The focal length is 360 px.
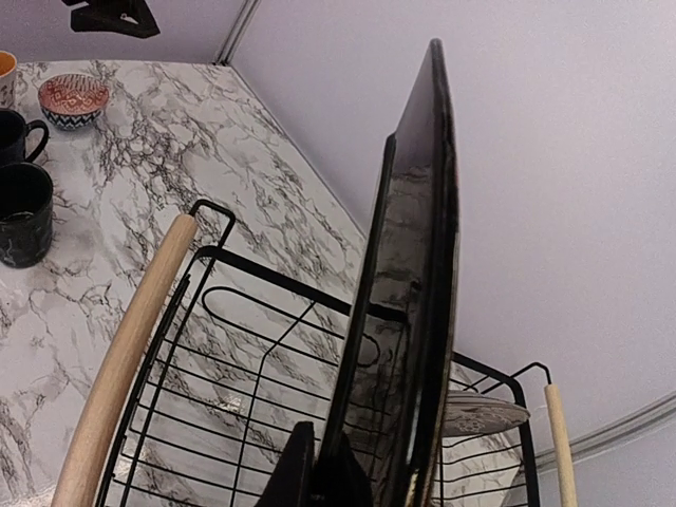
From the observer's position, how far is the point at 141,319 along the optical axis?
0.175 m

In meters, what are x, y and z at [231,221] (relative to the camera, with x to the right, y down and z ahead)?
(-0.137, -0.042, 0.502)

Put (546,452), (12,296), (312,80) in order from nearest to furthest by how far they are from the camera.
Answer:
1. (12,296)
2. (546,452)
3. (312,80)

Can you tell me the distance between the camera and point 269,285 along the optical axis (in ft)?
1.629

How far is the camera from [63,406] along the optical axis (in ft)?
0.866

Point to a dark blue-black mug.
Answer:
(16, 136)

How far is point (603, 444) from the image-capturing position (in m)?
0.439

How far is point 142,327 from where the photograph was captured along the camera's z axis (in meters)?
0.173

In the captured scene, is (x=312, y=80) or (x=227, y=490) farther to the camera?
(x=312, y=80)

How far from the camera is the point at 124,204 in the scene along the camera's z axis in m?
0.437

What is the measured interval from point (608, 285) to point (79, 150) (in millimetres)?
817

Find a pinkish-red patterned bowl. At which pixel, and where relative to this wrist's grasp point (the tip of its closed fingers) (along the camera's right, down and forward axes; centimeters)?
[72,101], offset (-42.1, -29.6, 36.6)

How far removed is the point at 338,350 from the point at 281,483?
439 millimetres

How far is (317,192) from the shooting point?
2.258 ft

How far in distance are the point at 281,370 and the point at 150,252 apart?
220mm

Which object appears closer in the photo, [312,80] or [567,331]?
[567,331]

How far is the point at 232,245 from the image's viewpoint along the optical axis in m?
0.503

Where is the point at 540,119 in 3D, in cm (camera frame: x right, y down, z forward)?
(31.5, -19.5, 45.6)

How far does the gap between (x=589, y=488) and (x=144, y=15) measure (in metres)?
0.807
